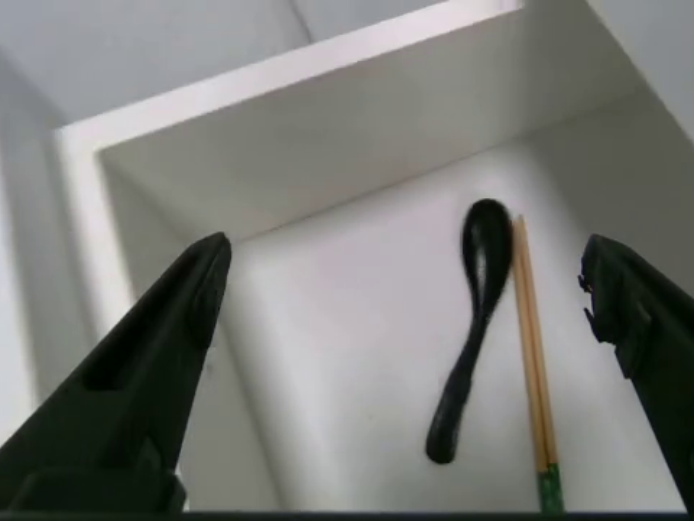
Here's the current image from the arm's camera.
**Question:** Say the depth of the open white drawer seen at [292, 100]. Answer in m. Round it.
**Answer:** Roughly 0.23 metres

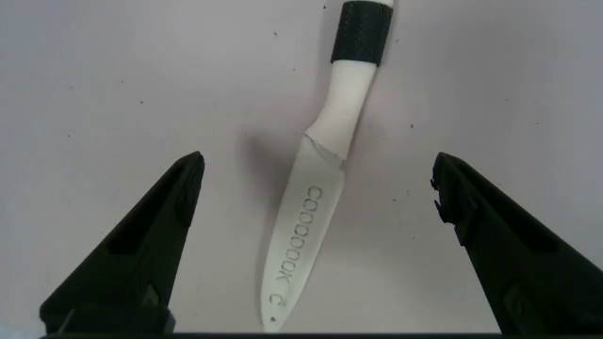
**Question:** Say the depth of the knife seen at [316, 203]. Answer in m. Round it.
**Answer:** Roughly 0.15 metres

